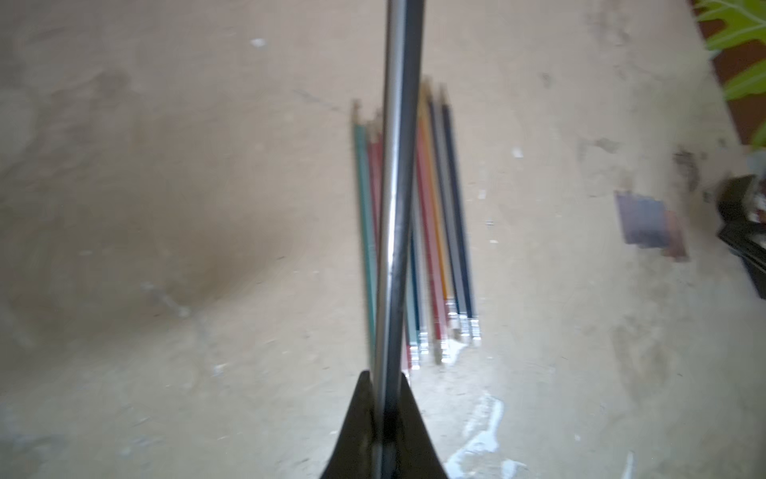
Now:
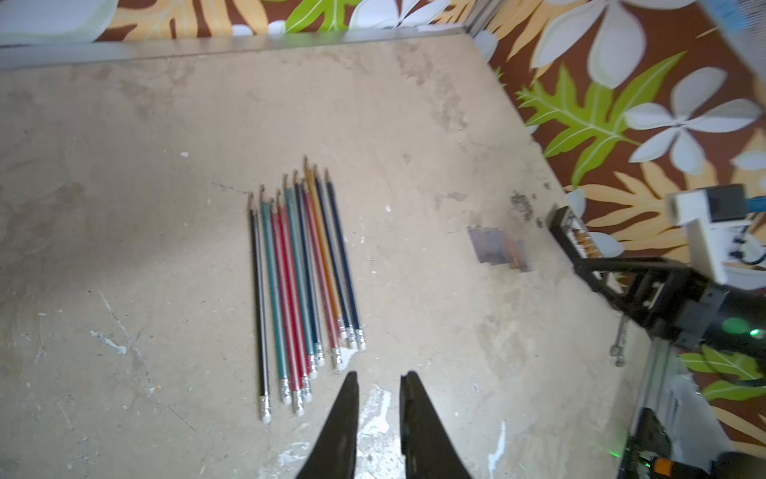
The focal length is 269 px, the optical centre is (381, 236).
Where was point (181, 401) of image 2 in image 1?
[254, 386]
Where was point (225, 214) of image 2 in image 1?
[309, 138]
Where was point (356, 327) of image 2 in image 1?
[468, 315]
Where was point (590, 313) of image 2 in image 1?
[752, 327]
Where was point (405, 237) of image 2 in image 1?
[535, 196]
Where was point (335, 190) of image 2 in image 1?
[453, 118]
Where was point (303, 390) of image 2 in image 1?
hidden
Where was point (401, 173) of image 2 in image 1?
[538, 102]
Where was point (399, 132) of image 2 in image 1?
[539, 40]
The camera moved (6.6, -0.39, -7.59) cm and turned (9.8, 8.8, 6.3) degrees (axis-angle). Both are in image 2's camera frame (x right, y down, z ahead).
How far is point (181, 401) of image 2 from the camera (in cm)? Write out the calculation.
In image 1: (254, 386)
Lens distortion: small, but non-square pixels can throw off triangulation
Estimated depth ≈ 19.7 cm
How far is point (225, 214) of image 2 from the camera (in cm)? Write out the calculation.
In image 1: (309, 138)
Lens distortion: small
Corrected for the turn = (309, 138) rotated by (-9.8, -8.8, -6.3) degrees = (259, 194)
Parallax in x = 259 − 225 = 34 px
Pixels from centre = 259 − 381 = -122 px
Depth = (focal length × move right − pixels from centre × move ahead) ÷ parallax = (269 × 6.6 − (-122) × (-7.59)) ÷ 34 = (1775.4 − 925.98) ÷ 34 = 849.42 ÷ 34 = 25.0 cm
